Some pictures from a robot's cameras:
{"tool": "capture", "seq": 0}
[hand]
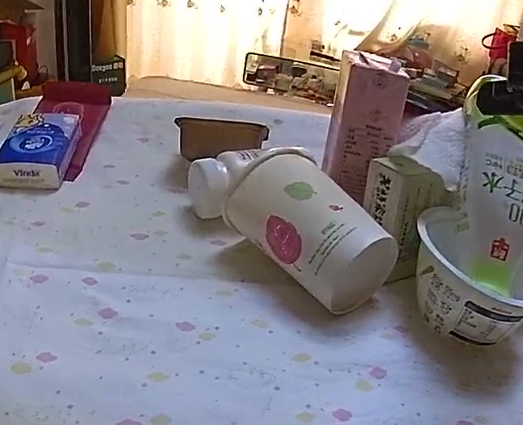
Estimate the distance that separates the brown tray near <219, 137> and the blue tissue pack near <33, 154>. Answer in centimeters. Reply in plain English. Approximately 13.5 cm.
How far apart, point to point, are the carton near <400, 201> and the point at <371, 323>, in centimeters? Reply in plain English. Approximately 7.2 cm.
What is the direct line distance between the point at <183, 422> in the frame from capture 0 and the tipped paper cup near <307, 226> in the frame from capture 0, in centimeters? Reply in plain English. I get 11.7 cm.
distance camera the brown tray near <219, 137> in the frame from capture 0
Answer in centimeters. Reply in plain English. Approximately 35.8 cm.
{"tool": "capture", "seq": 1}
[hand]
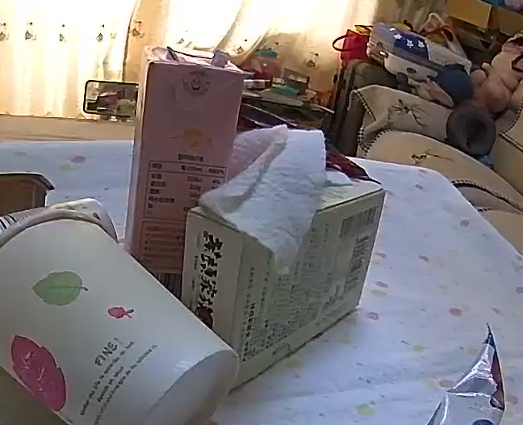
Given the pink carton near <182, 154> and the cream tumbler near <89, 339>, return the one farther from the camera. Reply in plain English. That's the pink carton.
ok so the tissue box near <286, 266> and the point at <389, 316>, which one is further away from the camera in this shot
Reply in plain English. I'd go with the point at <389, 316>.
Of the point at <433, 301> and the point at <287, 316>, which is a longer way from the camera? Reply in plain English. The point at <433, 301> is the farther one.
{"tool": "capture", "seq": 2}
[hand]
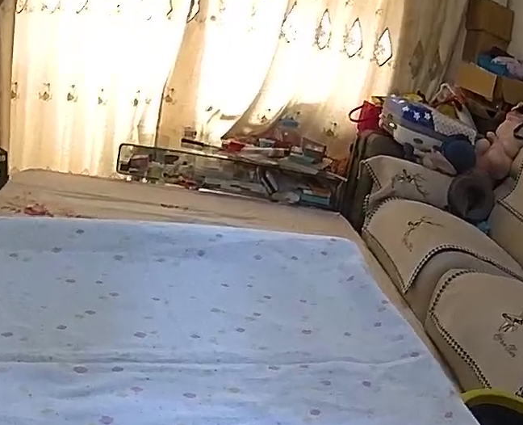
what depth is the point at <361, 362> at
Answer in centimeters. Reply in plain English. It's 45.3 cm away.
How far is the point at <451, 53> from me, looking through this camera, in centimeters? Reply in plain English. The point at <451, 53> sits about 290.2 cm away.
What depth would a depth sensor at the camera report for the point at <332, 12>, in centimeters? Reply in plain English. Maybe 279.6 cm.
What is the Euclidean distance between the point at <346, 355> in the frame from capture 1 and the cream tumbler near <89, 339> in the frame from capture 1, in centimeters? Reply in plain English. Best guess: 14.4 cm.
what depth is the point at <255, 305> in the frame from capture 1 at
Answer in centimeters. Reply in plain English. Looks like 18.8 cm.
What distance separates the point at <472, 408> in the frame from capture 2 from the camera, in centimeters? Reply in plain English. Approximately 52.8 cm.
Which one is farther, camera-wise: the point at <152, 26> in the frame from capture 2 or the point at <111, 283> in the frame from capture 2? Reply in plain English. That would be the point at <152, 26> in the frame from capture 2.
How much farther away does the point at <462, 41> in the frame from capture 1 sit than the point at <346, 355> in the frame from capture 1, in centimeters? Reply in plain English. Roughly 227.5 cm.
